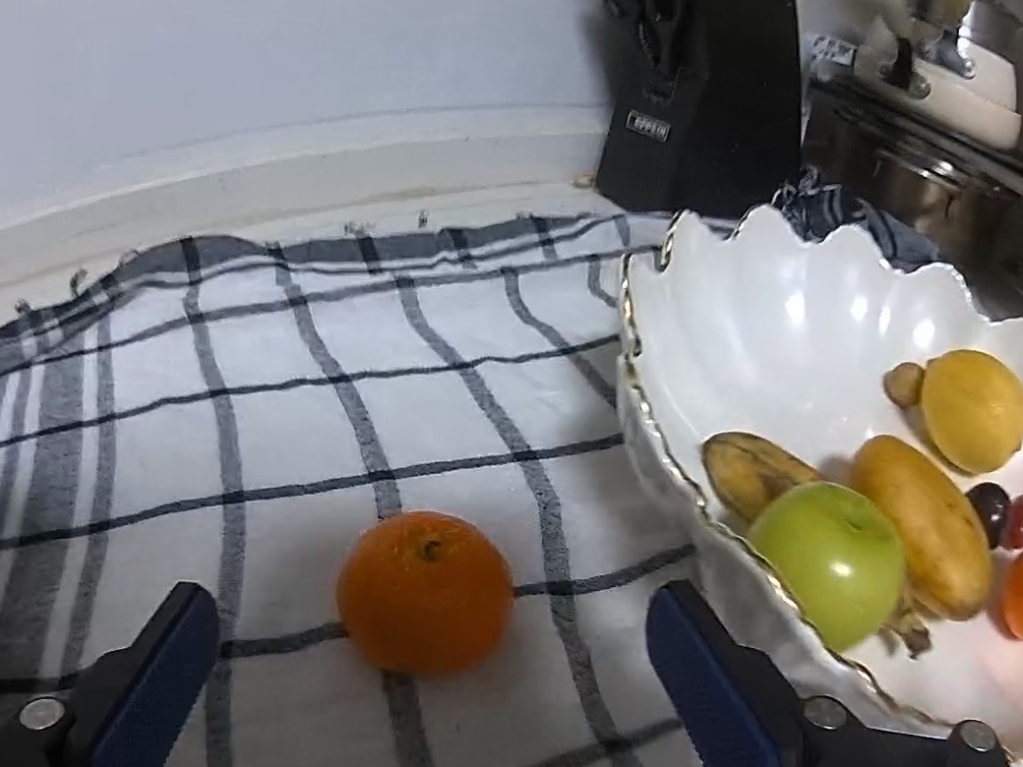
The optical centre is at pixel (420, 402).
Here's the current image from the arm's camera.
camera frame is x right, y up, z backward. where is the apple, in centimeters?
(9.8, -3.6, -12.5)
